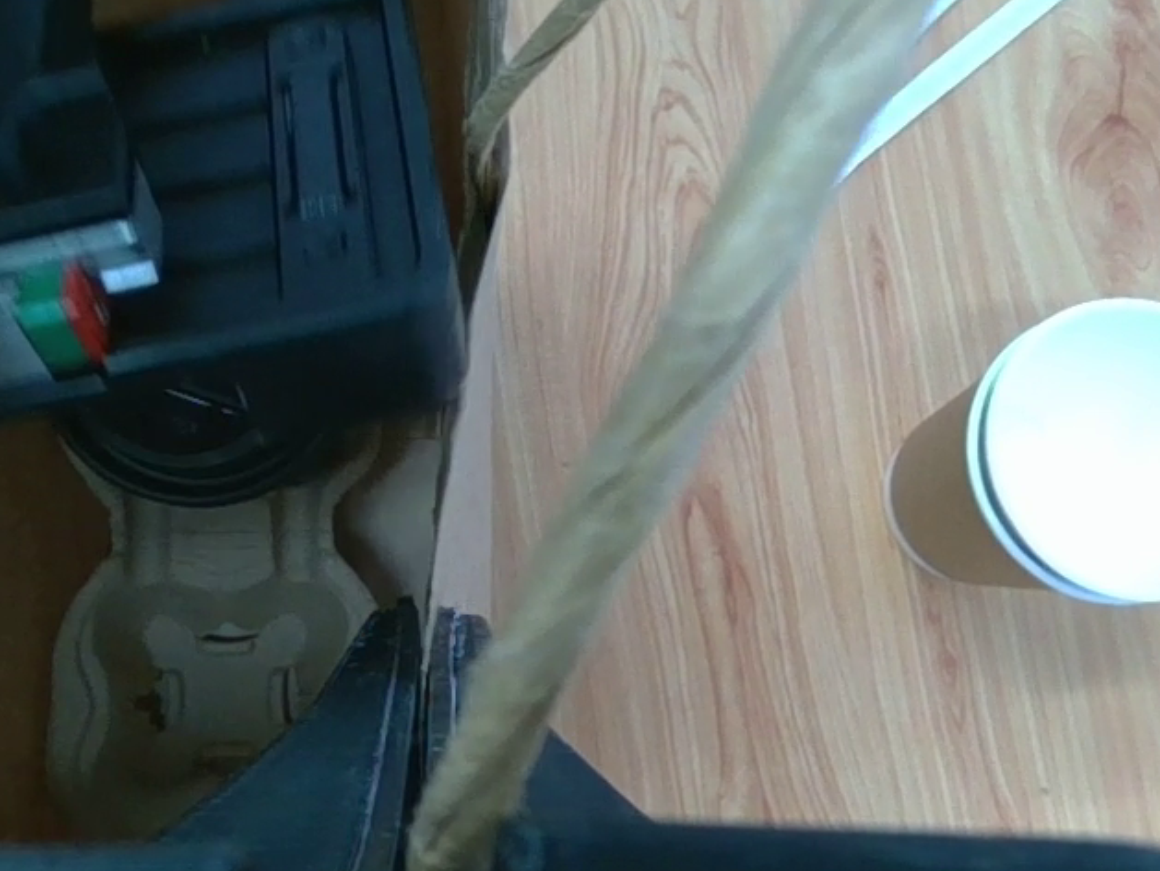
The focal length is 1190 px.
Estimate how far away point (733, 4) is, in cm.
46.6
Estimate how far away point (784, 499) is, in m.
0.441
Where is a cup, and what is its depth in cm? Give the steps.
Pixel: (1087, 484)
Edge pixels: (1085, 303), (1085, 600)
Size in the image = 600 - 303 = 297 px
Actual size ≈ 8.7 cm
Depth = focal length × actual size / size in the image = 1190 × 8.7 / 297 = 34.9 cm
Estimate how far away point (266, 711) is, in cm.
40.1
